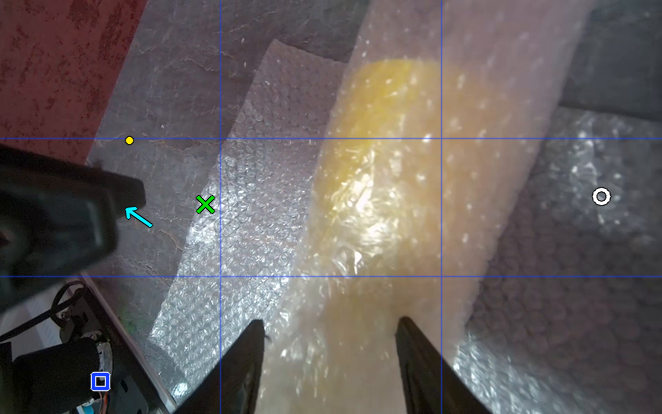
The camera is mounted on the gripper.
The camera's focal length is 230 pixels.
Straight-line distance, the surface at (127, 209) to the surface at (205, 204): 11.4 centimeters.
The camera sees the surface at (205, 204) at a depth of 24.2 centimeters.
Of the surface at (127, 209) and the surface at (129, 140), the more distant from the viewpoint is the surface at (129, 140).
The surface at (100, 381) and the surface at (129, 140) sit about 27.3 centimeters from each other.
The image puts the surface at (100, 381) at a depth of 25.1 centimeters.
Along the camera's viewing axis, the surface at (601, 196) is 12.1 centimeters out.
